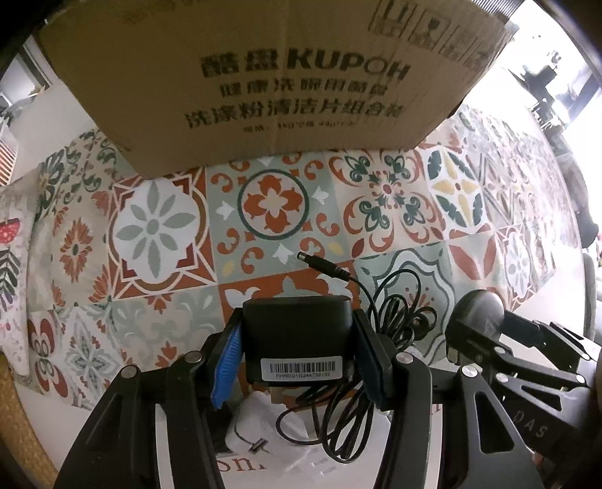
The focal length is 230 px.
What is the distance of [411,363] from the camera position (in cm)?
6.8

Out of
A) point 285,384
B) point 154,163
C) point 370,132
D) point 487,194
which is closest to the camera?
point 285,384

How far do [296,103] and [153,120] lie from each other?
0.081 meters

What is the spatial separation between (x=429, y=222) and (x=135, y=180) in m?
0.250

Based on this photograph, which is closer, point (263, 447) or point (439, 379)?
point (439, 379)

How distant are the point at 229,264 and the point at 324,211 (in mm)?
76

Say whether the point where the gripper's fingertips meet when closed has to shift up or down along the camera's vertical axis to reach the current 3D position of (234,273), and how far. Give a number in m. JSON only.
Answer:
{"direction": "up", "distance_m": 0.023}

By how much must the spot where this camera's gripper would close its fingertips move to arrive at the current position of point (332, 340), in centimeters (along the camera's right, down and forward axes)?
(1.5, 0.2, -3.6)

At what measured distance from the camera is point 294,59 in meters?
0.078

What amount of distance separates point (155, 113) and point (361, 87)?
113 millimetres

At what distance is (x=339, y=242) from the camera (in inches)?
6.32

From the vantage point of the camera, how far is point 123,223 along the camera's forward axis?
143 mm

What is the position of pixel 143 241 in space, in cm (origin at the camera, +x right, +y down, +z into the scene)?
(-11.4, -1.1, 14.4)

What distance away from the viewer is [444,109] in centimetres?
11.6

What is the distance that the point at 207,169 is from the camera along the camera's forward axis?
15.8 centimetres

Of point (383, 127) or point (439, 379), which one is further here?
point (383, 127)

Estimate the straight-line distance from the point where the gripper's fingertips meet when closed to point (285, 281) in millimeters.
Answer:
29

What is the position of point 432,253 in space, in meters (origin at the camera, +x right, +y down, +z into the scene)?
(0.110, -0.002, 0.169)

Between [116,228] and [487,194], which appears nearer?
[116,228]

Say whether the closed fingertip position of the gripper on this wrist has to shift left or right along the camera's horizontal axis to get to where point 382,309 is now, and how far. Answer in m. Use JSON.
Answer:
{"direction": "right", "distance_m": 0.059}

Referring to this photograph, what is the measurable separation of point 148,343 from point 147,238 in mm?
77

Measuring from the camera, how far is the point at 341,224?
163 millimetres

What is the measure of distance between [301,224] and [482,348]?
14.4 centimetres

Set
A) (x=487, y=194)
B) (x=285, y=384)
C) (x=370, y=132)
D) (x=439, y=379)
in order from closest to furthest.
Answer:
(x=439, y=379) < (x=285, y=384) < (x=370, y=132) < (x=487, y=194)

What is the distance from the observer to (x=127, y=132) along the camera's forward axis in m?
0.089

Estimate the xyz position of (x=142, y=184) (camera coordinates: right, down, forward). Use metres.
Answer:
(-0.125, -0.057, 0.149)

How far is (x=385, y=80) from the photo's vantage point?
3.76 inches
